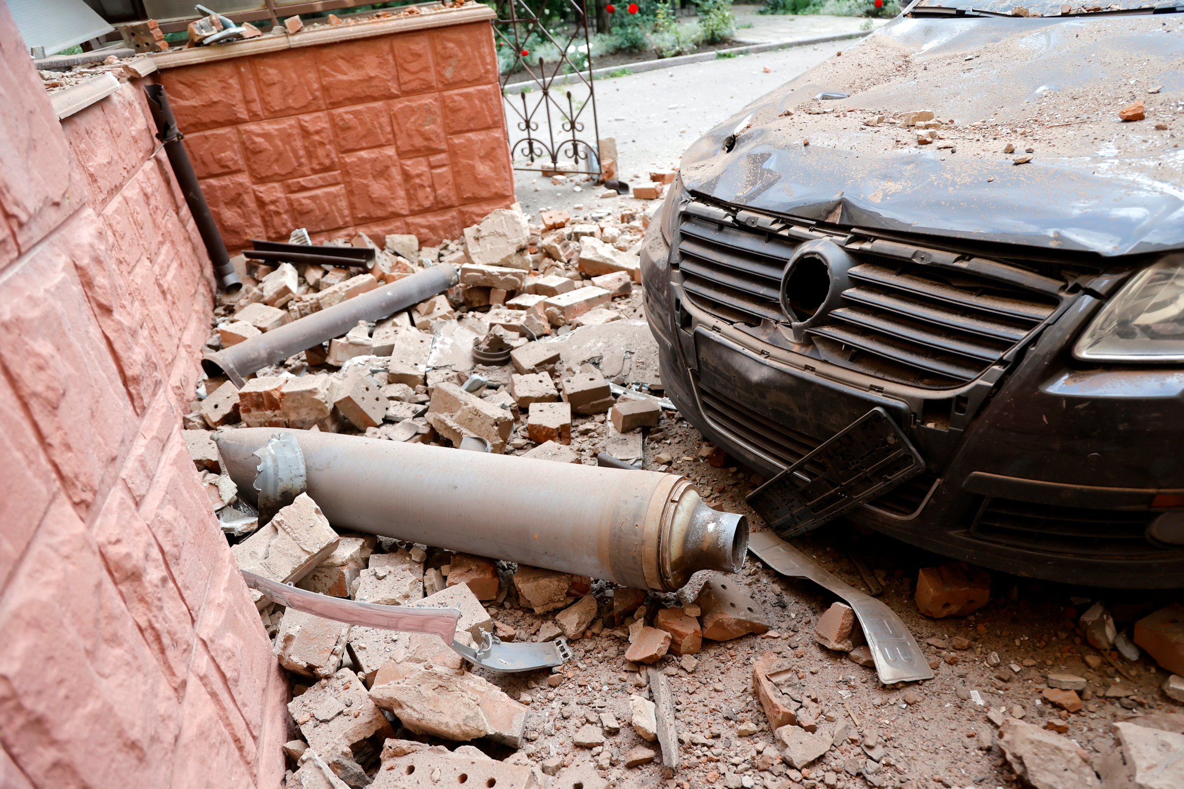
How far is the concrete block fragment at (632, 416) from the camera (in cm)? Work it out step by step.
Edge pixels: (610, 420), (660, 408)
Physical size ~ 24.1 cm
Size in pixels = sqrt((660 - 610)**2 + (420 - 408)**2) = 51 px
Focal length ~ 720 px
Depth = focal length * physical size / size in pixels = 720 * 24.1 / 51 = 340.2 cm
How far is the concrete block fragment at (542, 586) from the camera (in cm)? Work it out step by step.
Edge pixels: (513, 582), (570, 582)
Physical size ~ 20.7 cm
Size in pixels = 570 - 513 = 57 px
Depth = focal length * physical size / size in pixels = 720 * 20.7 / 57 = 261.5 cm
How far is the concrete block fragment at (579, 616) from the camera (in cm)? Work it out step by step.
Edge pixels: (559, 627), (597, 602)
Physical size ~ 16.1 cm
Size in pixels = sqrt((597 - 559)**2 + (627 - 602)**2) = 45 px
Depth = focal length * physical size / size in pixels = 720 * 16.1 / 45 = 257.6 cm
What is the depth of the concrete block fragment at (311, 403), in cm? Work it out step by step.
Edge pixels: (281, 414), (340, 414)
Physical size ~ 28.9 cm
Size in pixels = 340 - 281 = 59 px
Depth = focal length * physical size / size in pixels = 720 * 28.9 / 59 = 352.7 cm
